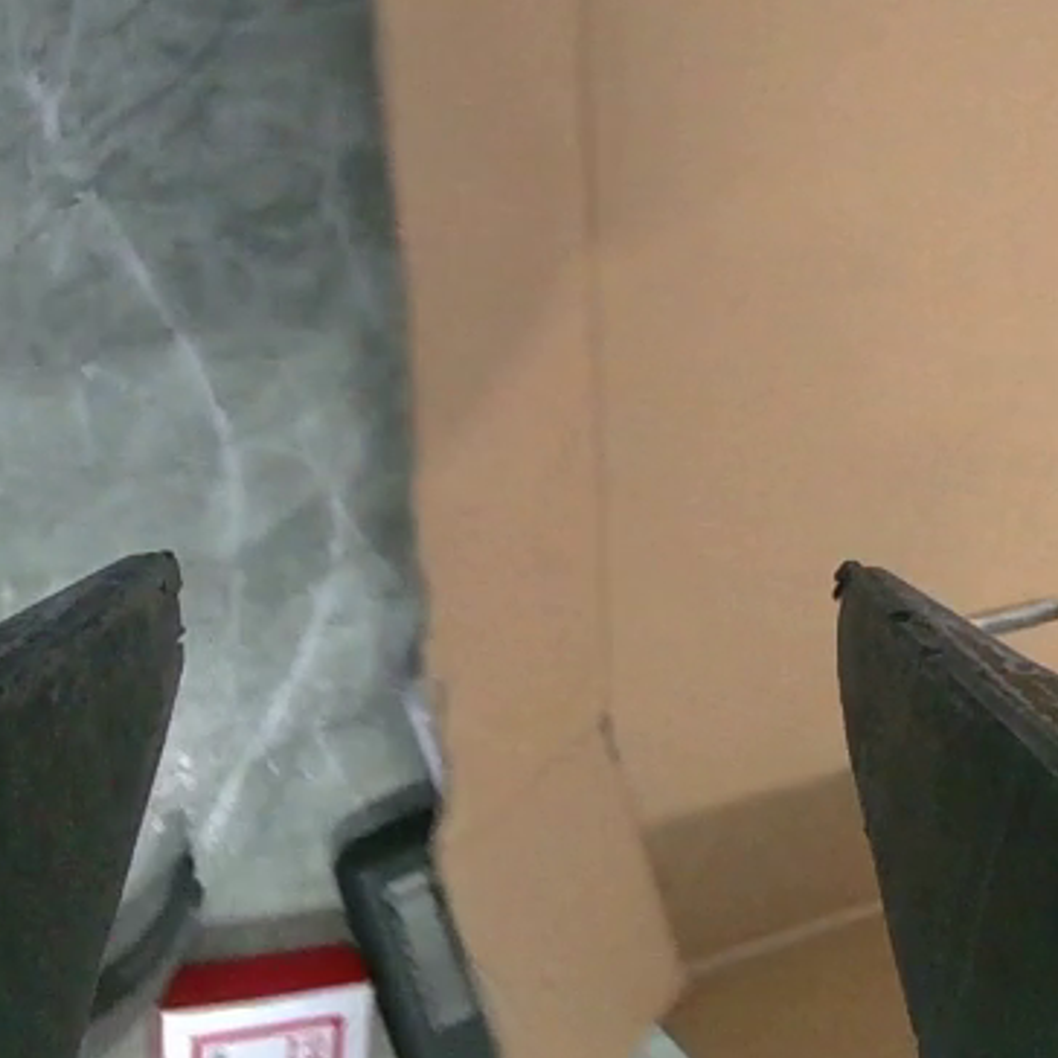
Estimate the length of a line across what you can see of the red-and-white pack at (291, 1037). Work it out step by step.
True size ≈ 3.7 cm
Endpoints: (161, 1037), (367, 1037)
Size in the image = 367 − 161 = 206 px
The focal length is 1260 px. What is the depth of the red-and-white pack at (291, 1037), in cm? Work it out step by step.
Distance = focal length × true size ÷ size in the image = 1260 × 3.7 ÷ 206 = 22.6 cm
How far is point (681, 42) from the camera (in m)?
0.234
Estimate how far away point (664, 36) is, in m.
0.233
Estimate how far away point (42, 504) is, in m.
0.206
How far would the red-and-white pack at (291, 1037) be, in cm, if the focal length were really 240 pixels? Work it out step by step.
Distance = focal length × true size ÷ size in the image = 240 × 3.7 ÷ 206 = 4.3 cm
